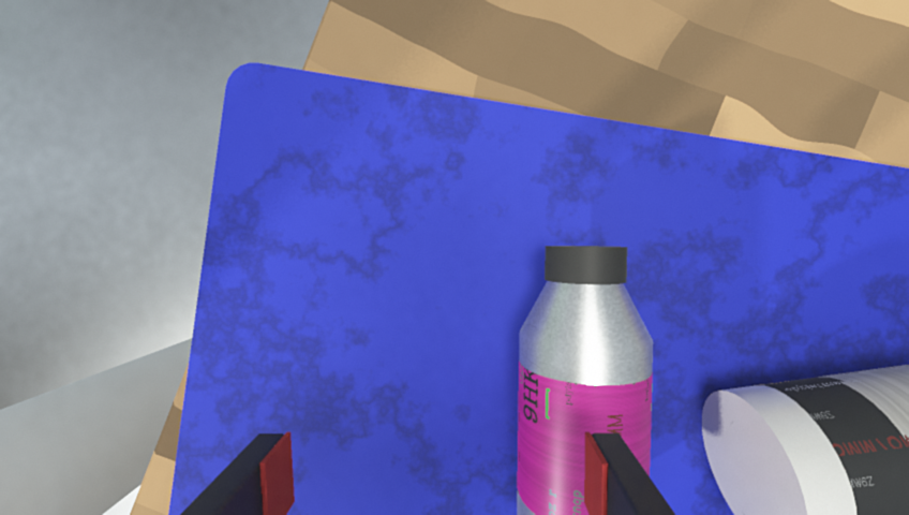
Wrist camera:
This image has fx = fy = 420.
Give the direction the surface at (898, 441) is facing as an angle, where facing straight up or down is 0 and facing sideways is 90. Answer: 38 deg
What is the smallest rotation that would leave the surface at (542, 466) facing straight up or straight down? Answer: 48 deg
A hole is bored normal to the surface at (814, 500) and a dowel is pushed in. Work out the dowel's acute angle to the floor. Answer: 81 deg
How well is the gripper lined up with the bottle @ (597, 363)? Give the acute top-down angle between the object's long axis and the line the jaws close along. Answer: 89 deg
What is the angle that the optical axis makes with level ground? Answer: 87 deg
